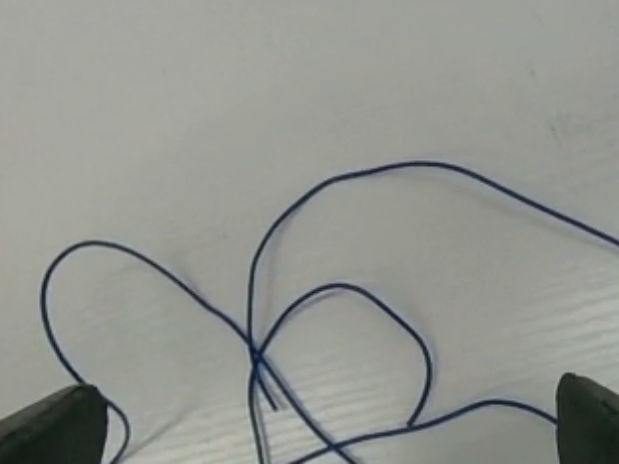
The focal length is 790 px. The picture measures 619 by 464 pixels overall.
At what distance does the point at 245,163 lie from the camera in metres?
0.311

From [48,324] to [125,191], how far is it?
0.063m

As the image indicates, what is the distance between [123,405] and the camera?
1.001 ft

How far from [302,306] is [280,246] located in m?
0.025

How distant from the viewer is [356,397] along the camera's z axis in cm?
27.9

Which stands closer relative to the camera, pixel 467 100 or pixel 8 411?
pixel 467 100

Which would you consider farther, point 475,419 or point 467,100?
point 467,100

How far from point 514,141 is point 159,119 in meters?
0.142

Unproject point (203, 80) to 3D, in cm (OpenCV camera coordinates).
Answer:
(-4.2, -6.1, 32.5)

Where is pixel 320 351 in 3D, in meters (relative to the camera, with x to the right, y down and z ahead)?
(0.004, 0.044, 0.286)

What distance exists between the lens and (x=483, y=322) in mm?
271

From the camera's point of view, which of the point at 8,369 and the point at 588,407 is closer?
the point at 588,407

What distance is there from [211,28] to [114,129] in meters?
0.058

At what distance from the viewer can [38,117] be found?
1.132 feet

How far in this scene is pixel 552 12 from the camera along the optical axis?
28.8 centimetres

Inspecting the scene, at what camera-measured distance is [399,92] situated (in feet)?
0.981

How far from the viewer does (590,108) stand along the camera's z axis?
0.277 metres

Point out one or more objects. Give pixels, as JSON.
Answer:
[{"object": "lone blue wire", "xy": [256, 355]}]
